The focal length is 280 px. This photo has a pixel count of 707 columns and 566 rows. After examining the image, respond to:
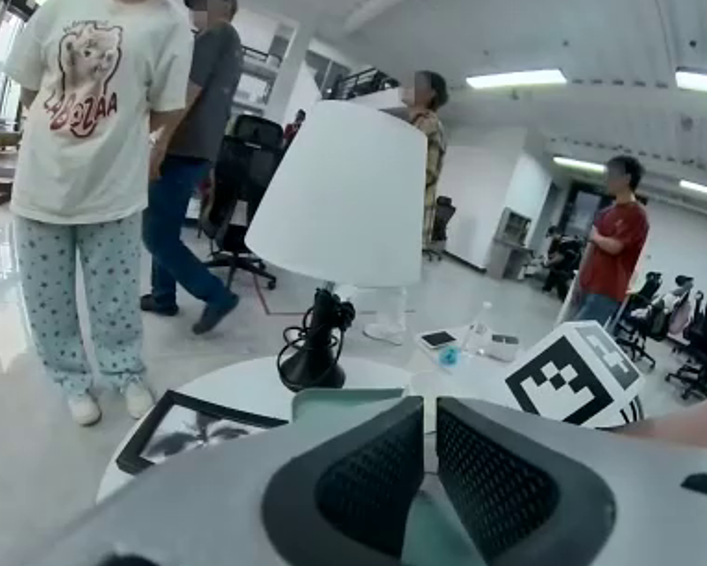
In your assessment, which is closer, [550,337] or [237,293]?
[550,337]

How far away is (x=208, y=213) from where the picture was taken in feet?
5.722

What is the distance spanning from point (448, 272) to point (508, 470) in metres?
4.190

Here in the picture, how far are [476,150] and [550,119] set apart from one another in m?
1.465

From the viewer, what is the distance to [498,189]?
411.8cm

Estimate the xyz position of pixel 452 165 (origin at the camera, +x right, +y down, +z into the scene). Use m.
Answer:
(1.806, -2.261, 4.798)

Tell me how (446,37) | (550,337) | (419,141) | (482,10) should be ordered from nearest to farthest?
1. (550,337)
2. (419,141)
3. (482,10)
4. (446,37)

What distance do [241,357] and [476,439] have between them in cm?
148.8

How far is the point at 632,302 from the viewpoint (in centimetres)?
261.4

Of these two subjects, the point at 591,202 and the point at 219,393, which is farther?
the point at 591,202

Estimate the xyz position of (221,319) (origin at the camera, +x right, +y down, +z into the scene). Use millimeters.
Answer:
(-729, 199, 1550)

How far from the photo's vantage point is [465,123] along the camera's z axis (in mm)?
4551

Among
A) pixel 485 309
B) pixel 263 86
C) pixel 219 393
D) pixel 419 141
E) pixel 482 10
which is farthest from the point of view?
pixel 263 86

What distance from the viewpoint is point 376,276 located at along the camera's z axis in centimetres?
26.6

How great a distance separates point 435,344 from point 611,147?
15.718 ft

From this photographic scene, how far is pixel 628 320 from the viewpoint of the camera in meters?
2.257

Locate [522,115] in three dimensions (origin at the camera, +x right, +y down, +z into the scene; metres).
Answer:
(2.562, -2.711, 3.428)

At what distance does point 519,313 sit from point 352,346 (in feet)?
7.631

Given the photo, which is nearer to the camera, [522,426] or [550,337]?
[522,426]

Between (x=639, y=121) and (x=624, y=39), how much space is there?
153.7 cm

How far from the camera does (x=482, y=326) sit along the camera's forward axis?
97.0 cm

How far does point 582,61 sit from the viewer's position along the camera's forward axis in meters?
1.651

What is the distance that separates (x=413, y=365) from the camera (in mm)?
1095
